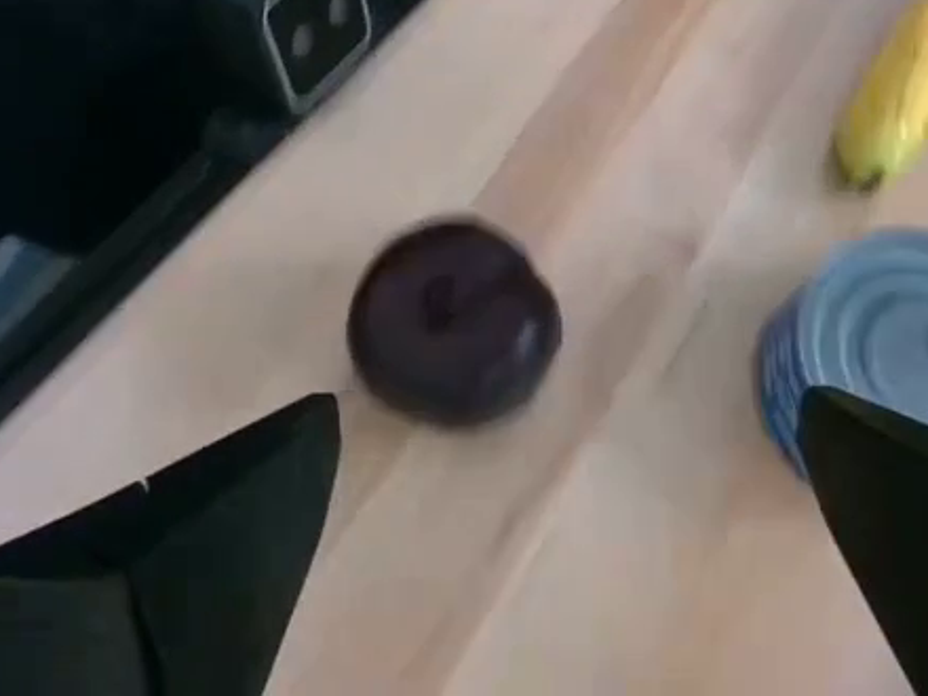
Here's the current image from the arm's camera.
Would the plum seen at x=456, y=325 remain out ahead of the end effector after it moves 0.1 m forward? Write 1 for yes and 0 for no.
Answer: 0
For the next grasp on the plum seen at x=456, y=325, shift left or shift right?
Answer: left
